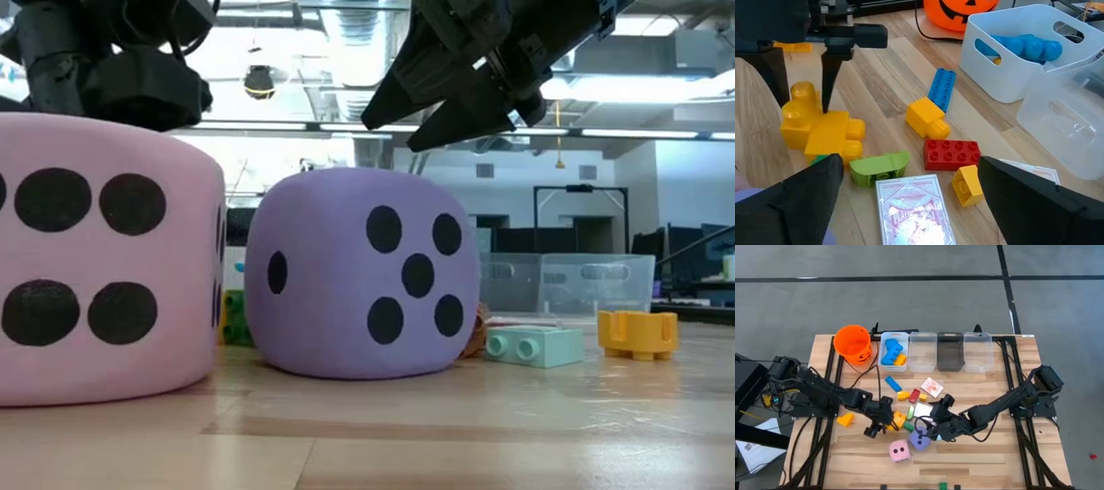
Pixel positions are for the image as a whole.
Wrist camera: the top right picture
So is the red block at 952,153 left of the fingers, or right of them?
I'm going with right.
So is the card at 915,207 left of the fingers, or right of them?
I'm going with right.
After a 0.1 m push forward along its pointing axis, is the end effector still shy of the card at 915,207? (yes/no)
No
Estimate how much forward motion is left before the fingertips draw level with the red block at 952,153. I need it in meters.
Around 0.136 m to go.
